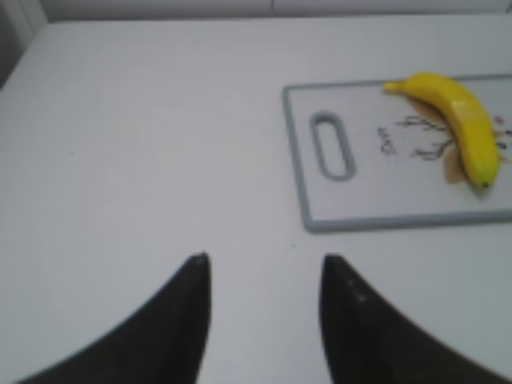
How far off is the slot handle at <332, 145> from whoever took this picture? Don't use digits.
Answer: Forty-six centimetres
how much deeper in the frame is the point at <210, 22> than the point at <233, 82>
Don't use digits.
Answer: Ten centimetres
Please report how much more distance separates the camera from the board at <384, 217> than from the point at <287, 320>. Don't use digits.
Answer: Six centimetres
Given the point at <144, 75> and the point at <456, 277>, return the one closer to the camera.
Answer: The point at <456, 277>
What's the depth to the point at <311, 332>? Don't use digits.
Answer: Thirty-three centimetres
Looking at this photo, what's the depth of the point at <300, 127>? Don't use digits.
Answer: Forty-eight centimetres
